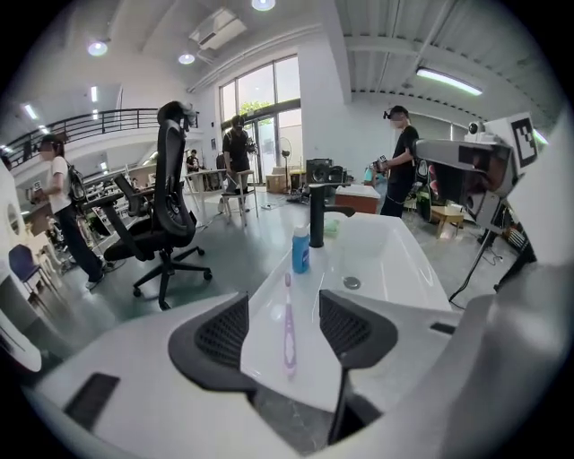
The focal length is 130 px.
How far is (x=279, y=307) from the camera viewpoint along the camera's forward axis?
238 millimetres

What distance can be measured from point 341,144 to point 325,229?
368.6cm

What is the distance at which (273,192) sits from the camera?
387.7cm

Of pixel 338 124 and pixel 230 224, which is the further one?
pixel 338 124

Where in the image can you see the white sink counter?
(268, 359)

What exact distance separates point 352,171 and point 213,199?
12.743ft

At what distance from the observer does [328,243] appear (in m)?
0.41

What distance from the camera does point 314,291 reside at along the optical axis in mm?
264

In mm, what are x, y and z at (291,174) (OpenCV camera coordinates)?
(153, -1521, 3734)

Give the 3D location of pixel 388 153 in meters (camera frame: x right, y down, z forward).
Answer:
(2.624, -1.873, 2.698)

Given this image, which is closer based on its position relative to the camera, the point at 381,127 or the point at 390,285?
the point at 390,285

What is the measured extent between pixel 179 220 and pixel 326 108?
4150mm

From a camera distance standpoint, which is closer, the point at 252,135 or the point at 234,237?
the point at 234,237

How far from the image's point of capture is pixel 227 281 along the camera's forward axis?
89.5cm

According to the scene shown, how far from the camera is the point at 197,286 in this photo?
0.83 meters

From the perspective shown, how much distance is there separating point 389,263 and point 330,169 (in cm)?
291.4

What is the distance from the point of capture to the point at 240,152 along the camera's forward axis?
1821 mm

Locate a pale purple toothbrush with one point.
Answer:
(290, 332)

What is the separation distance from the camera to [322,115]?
2.95 meters
